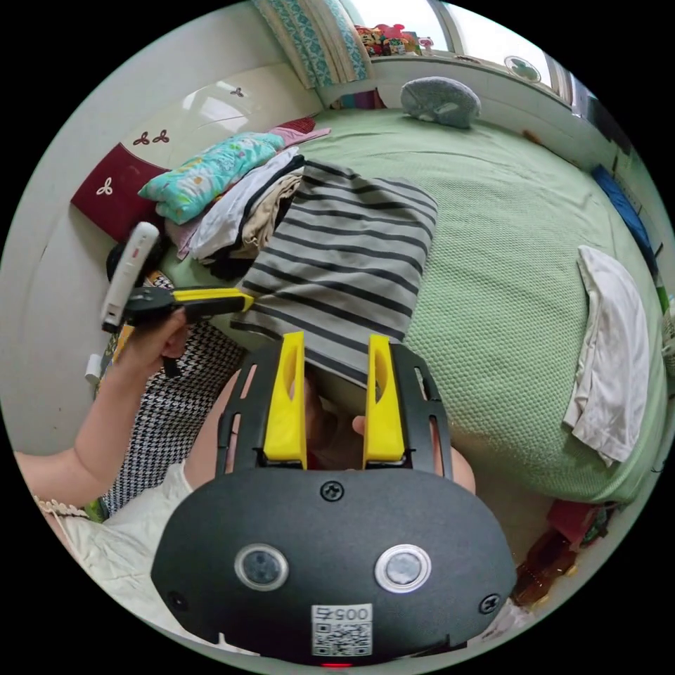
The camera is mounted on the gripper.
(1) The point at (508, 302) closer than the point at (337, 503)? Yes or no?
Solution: No.
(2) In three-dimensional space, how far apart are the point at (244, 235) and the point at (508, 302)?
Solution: About 0.449 m apart.
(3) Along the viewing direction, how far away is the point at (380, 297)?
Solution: 0.247 m.
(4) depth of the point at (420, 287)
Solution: 0.257 m from the camera.
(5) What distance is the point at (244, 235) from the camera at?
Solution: That's 0.307 m.
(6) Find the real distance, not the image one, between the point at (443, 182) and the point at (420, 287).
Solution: They're about 0.302 m apart.
